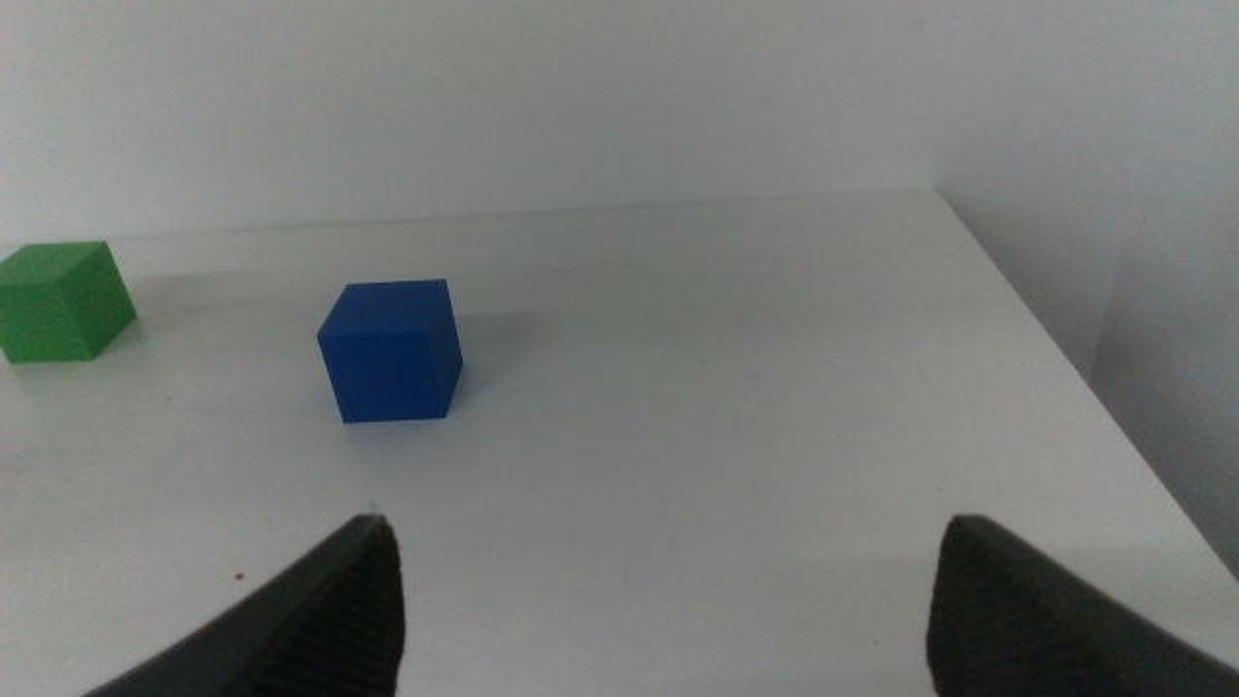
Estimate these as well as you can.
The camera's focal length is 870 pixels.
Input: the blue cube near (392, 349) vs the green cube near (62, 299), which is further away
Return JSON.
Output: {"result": "green cube"}
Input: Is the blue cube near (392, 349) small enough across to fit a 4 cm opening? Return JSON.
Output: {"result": false}
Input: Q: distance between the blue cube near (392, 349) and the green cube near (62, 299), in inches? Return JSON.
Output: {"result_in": 8.4}
